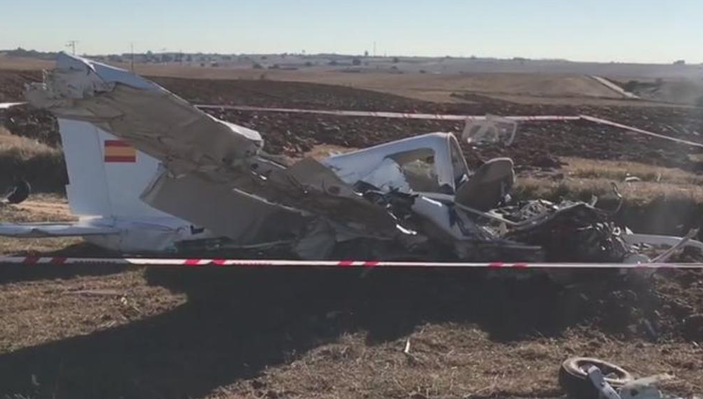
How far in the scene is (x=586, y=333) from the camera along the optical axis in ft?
21.5

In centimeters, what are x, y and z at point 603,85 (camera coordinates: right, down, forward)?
(2197, -998, 7544)

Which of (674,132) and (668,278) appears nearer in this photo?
(668,278)

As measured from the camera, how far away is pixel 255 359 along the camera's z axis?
572 centimetres

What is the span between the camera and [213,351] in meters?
5.86

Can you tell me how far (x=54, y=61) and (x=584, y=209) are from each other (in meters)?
4.53

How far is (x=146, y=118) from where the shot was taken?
5.80m

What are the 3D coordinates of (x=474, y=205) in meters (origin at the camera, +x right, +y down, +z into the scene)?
(1.17, 0.05, 8.15)

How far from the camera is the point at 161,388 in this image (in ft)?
16.7

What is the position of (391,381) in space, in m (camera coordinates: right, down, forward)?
(0.24, 1.12, 5.26)

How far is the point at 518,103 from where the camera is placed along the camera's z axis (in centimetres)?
4692

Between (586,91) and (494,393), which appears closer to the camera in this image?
(494,393)

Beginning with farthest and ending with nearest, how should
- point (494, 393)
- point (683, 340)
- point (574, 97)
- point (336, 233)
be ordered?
point (574, 97) > point (336, 233) > point (683, 340) > point (494, 393)

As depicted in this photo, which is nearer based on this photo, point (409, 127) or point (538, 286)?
point (538, 286)

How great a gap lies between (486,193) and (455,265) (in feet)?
5.36

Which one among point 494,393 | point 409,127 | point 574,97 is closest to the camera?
point 494,393

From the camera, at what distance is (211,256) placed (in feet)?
26.5

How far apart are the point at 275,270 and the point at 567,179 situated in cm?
772

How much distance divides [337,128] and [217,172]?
20.3 m

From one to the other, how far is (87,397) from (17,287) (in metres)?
3.05

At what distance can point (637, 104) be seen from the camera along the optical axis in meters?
52.3

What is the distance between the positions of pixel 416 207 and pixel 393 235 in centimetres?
33

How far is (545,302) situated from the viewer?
7.20m
